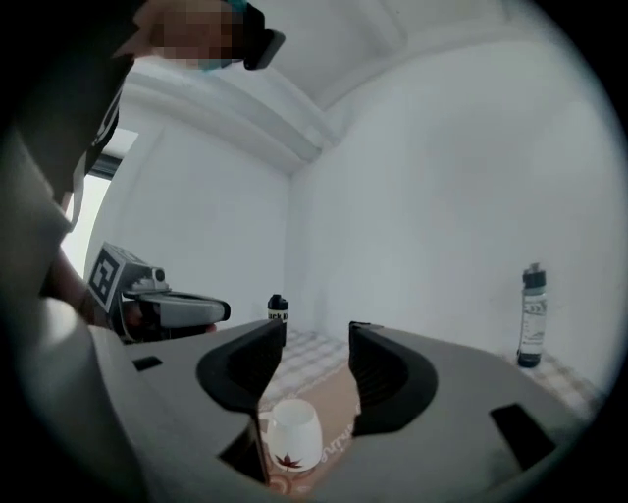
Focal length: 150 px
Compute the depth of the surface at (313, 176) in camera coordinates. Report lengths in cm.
Around 93.5cm.

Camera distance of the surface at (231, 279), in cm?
Around 72.9cm.

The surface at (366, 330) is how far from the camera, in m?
Around 0.084m.

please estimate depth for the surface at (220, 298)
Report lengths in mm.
Around 669mm.

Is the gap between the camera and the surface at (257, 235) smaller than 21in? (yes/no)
No.

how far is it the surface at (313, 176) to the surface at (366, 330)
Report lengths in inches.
Around 39.6in.

